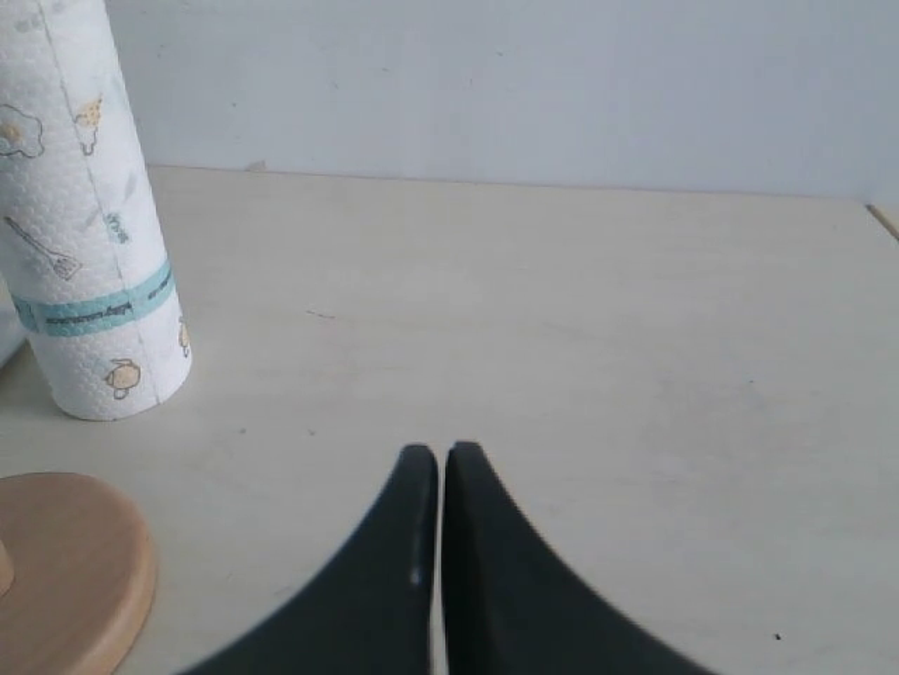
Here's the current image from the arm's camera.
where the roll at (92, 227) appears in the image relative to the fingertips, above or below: above
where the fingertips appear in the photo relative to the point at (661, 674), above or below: above
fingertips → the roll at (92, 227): 296 mm
